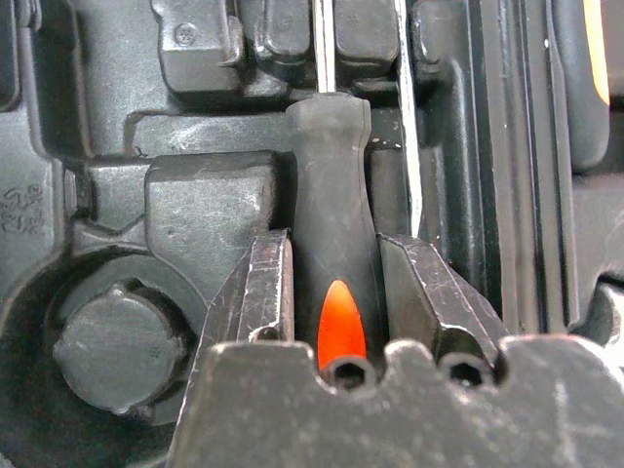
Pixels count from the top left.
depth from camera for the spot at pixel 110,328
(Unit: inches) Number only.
3.6

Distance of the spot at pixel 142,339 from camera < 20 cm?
Yes

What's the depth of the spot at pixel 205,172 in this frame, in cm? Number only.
9.5

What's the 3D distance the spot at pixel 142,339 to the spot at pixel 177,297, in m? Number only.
0.013

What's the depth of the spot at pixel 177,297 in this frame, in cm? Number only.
10.0

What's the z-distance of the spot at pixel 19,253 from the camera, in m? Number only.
0.090

